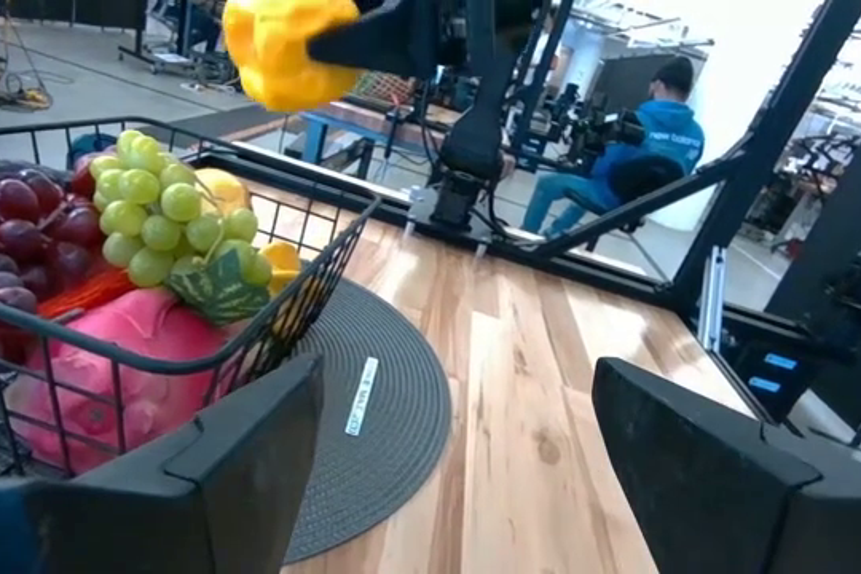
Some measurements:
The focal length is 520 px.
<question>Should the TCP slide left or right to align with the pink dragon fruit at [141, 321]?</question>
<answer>left</answer>
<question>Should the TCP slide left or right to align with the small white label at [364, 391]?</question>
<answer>left</answer>
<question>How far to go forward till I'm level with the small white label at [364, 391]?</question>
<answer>251 mm</answer>
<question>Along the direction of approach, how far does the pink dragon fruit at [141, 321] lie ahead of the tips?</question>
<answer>128 mm</answer>
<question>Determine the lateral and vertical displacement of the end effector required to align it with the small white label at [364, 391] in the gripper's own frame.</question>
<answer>left by 56 mm / down by 152 mm</answer>
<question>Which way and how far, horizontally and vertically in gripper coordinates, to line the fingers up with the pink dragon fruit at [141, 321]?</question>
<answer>left by 144 mm / down by 41 mm</answer>
